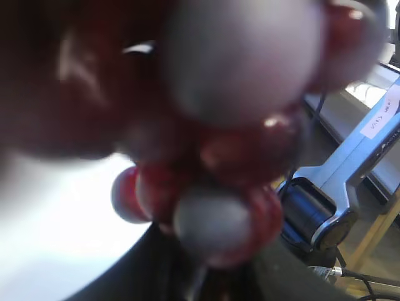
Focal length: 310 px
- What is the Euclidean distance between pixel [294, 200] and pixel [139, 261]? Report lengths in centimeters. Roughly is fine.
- 37 centimeters
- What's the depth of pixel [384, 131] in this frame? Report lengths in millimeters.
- 383 millimeters
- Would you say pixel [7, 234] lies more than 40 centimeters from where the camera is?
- nope
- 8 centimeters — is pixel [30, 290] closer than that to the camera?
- nope
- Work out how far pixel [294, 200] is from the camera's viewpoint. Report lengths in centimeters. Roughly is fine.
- 41 centimeters
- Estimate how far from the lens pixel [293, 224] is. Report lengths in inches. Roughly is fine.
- 16 inches
